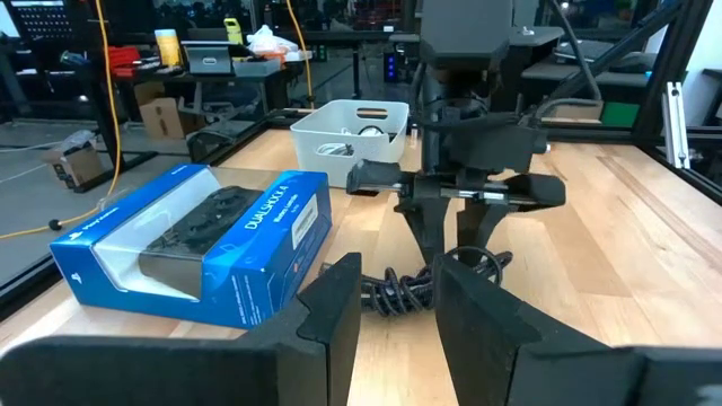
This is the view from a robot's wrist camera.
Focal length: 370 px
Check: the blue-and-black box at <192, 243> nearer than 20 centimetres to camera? Nope.
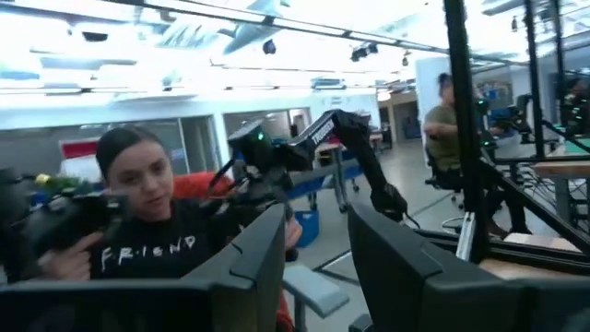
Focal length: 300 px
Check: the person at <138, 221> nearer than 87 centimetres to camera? Yep.
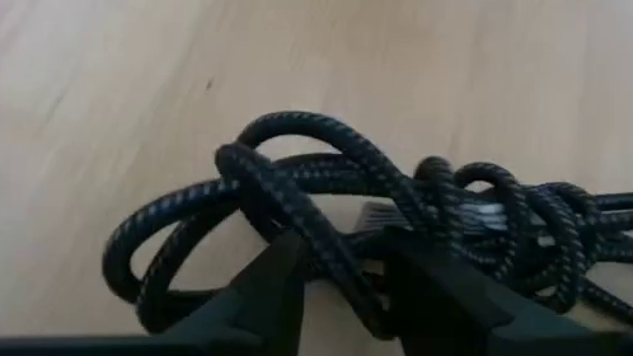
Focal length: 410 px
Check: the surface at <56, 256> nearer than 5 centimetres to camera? Nope.
